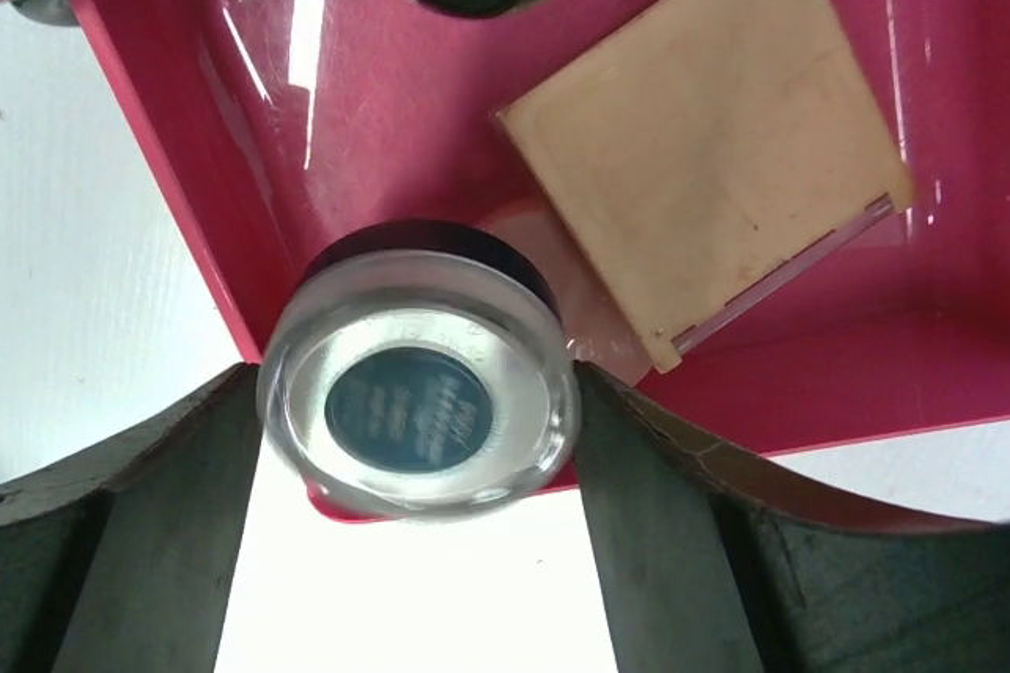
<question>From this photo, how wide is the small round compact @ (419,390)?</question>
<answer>approximately 2.2 inches</answer>
